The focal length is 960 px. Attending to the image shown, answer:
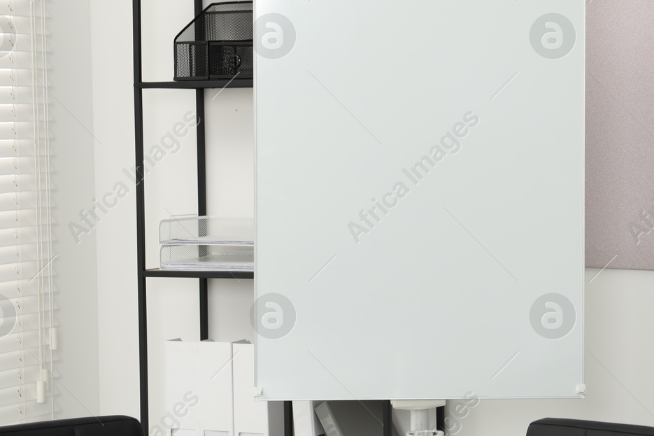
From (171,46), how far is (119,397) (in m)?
1.31

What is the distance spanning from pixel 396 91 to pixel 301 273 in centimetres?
58

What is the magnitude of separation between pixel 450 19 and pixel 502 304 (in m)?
0.81

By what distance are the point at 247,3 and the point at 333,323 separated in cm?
109

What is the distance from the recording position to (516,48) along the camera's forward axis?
2.60 metres

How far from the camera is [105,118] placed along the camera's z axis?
3595mm

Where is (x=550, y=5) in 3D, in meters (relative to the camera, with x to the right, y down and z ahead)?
(0.62, -0.59, 2.59)

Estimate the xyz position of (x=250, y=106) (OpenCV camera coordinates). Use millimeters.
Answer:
(-267, -392, 3364)

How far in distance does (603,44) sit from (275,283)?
48.7 inches

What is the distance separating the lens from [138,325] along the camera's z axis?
11.6 ft

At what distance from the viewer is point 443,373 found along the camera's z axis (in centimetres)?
268

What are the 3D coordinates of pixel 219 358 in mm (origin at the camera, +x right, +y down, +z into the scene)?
(-337, 446, 3108)

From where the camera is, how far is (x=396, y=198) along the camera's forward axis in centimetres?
268

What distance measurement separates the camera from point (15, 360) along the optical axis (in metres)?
3.38

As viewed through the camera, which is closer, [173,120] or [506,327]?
[506,327]

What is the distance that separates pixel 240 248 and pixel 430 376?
78 cm

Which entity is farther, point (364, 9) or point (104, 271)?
point (104, 271)

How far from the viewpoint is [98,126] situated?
11.8 ft

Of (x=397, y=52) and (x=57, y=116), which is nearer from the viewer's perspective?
(x=397, y=52)

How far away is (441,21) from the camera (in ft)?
8.62

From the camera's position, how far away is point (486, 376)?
267cm
